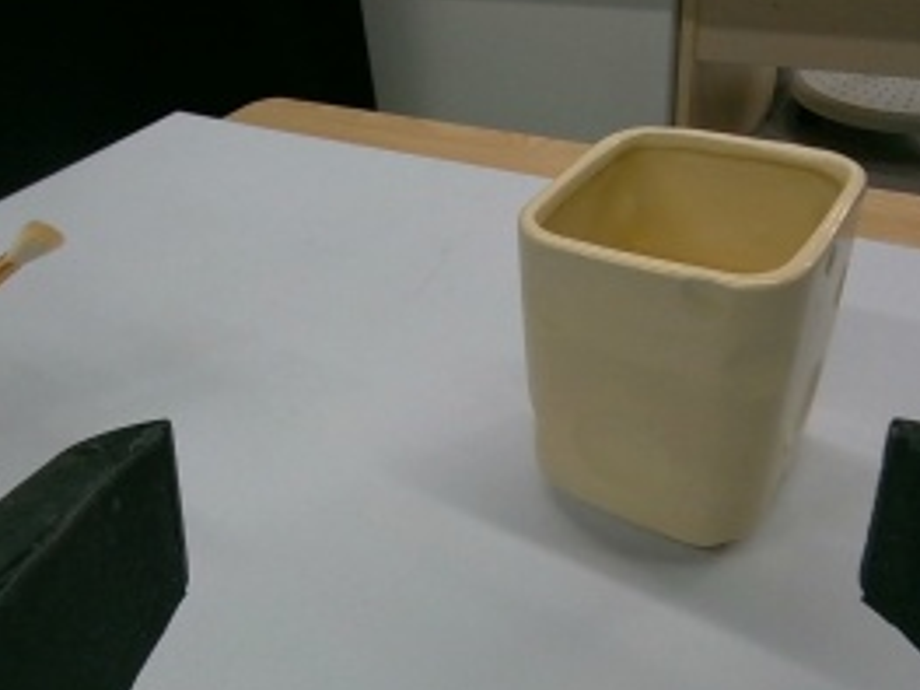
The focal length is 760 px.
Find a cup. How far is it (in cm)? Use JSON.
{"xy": [687, 229], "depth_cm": 26.5}
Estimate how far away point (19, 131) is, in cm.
132.0
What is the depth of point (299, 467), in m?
0.31
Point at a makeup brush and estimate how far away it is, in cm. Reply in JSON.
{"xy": [40, 236], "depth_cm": 26.5}
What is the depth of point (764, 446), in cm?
22.1
